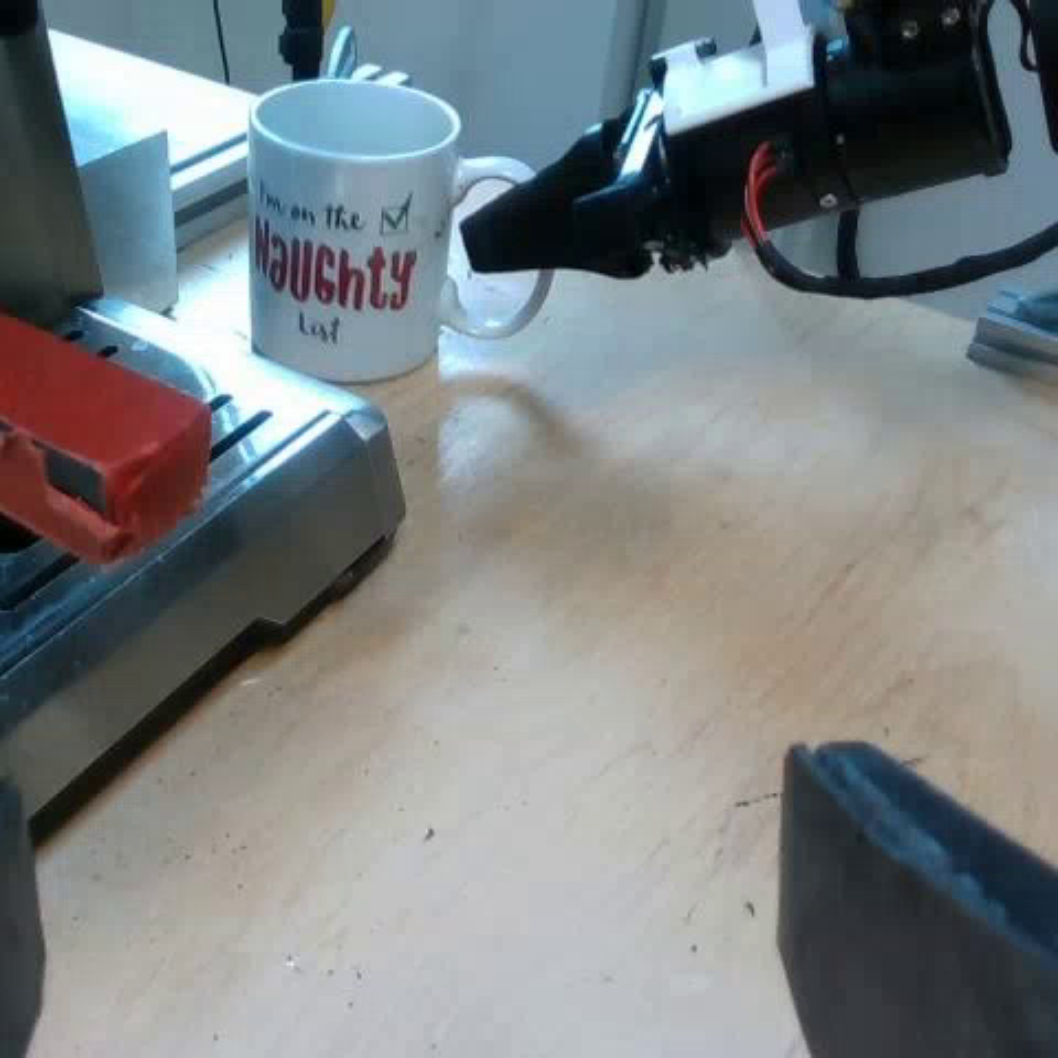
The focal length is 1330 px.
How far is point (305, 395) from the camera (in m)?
0.429
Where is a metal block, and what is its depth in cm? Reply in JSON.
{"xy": [133, 210], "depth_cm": 53.6}
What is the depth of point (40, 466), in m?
0.163
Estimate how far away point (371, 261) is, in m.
0.501
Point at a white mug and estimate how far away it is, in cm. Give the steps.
Location: (349, 221)
Endpoints: (401, 87), (401, 373)
Size in pixels = 373 - 87 = 286 px
True size ≈ 11.5 cm
Depth = focal length · true size / size in pixels = 1330 · 11.5 / 286 = 53.5 cm
